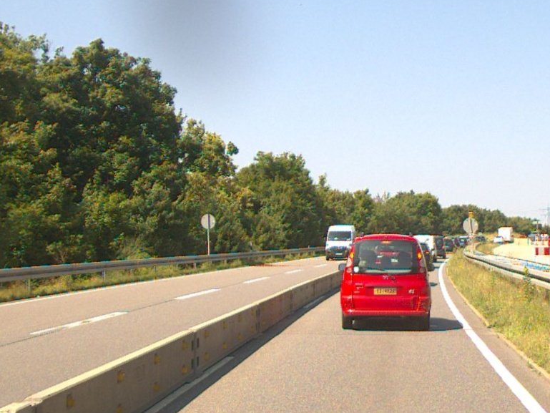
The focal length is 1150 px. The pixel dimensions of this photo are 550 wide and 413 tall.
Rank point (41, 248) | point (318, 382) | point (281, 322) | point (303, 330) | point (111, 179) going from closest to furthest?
point (318, 382), point (303, 330), point (281, 322), point (41, 248), point (111, 179)

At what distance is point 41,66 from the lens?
65330 millimetres

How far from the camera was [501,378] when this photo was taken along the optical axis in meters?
13.2

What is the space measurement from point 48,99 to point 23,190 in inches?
664

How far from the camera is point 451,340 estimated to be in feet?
60.0

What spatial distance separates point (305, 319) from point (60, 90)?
1787 inches

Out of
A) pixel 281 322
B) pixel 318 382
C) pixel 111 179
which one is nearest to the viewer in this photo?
pixel 318 382

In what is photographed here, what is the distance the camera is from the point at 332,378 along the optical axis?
516 inches

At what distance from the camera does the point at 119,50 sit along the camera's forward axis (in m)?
67.9

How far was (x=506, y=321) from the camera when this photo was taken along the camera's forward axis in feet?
69.9

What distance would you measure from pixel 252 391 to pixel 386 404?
5.32ft

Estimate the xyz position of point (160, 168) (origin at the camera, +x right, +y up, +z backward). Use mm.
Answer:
(-6293, 1980, -65282)

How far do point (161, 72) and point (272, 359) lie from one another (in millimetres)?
55885

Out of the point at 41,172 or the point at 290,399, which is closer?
the point at 290,399

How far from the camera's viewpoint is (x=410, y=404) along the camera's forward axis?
10963 mm

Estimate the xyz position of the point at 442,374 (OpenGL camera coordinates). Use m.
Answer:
(1.98, -1.90, -13.56)

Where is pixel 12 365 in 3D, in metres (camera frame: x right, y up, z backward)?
(-3.25, -1.89, -14.78)

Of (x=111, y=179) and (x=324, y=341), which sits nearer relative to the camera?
(x=324, y=341)

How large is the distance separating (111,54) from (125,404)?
59491 mm

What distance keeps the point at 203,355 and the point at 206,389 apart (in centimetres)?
141

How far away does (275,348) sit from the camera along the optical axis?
17.0m

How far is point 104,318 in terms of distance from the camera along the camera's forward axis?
23.7 meters

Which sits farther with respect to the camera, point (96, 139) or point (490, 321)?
point (96, 139)
